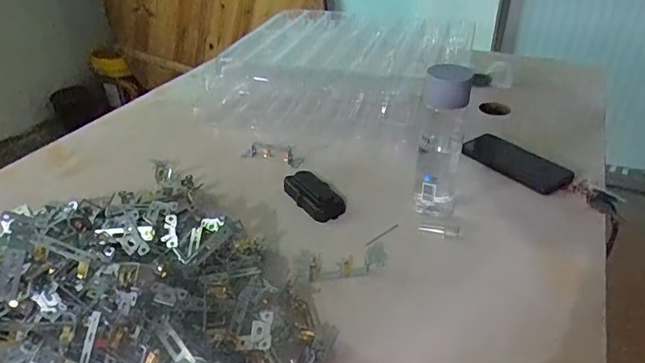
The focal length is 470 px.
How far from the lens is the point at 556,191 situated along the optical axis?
0.695 meters

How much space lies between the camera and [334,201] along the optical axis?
659mm

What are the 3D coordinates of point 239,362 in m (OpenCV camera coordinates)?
(-0.077, 0.168, 0.433)

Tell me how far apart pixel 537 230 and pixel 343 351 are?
0.348 m

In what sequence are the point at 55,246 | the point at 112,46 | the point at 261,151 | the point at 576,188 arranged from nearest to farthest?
the point at 55,246 < the point at 576,188 < the point at 261,151 < the point at 112,46

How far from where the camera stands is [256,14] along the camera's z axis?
7.095ft

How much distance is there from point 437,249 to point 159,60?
7.723ft

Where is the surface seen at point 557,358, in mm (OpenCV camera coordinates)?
(234, 177, 467)

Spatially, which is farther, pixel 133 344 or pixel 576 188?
pixel 576 188

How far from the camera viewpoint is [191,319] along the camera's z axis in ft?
1.428

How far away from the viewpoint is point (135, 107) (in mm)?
963

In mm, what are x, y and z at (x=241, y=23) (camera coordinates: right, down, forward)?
(-388, -759, 2241)

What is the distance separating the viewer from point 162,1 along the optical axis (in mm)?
2286

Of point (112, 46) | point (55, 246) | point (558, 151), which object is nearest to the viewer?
point (55, 246)

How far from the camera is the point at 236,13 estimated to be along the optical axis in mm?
2192

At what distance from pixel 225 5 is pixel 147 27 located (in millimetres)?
515

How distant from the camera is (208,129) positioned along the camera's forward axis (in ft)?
2.844

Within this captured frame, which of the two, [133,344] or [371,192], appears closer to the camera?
[133,344]

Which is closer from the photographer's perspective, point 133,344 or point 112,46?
point 133,344

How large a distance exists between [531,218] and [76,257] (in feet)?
1.898

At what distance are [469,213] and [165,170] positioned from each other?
47.5 cm

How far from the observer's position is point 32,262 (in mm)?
397

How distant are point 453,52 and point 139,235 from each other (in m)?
0.752
